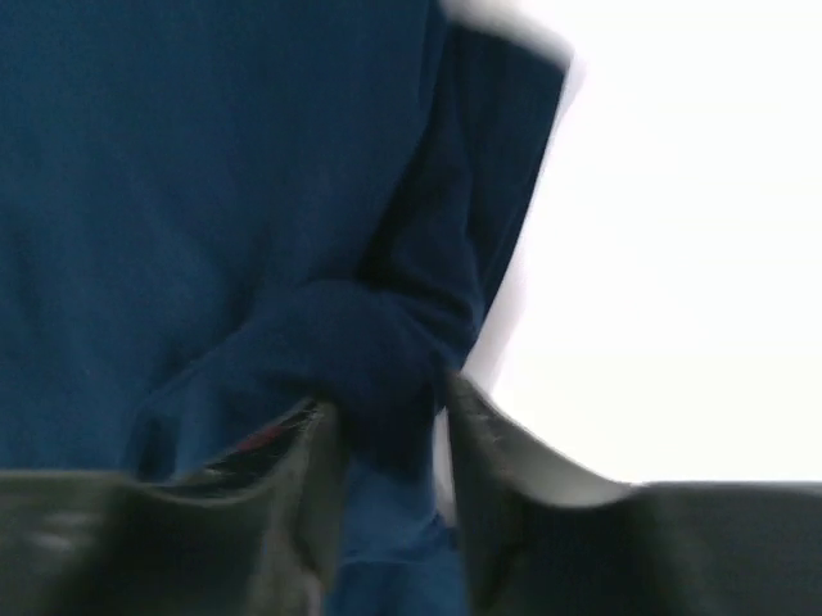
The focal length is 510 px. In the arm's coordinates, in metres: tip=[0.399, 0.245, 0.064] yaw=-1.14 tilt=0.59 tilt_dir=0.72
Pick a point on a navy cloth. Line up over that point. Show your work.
Navy cloth: pixel (263, 199)
Going straight down, the gripper lands at: (398, 380)
Gap right in the picture ≈ -0.046 m
Gap up in the picture ≈ 0.050 m
Picture right, in the arm's axes = (cos(yaw), sin(yaw)) = (cos(-1.14), sin(-1.14)) = (0.418, -0.909)
Picture up, in the arm's axes = (-sin(yaw), cos(yaw)) = (0.909, 0.418)
Move = gap right × picture right + gap up × picture up = -0.046 × (0.418, -0.909) + 0.050 × (0.909, 0.418) = (0.026, 0.063) m
New position = tip + move = (0.399, 0.245) + (0.026, 0.063) = (0.425, 0.308) m
Distance to move = √(0.026² + 0.063²) = 0.068 m
Lined up before moving (within 0.02 m)? 0.068 ≥ 0.02, so no
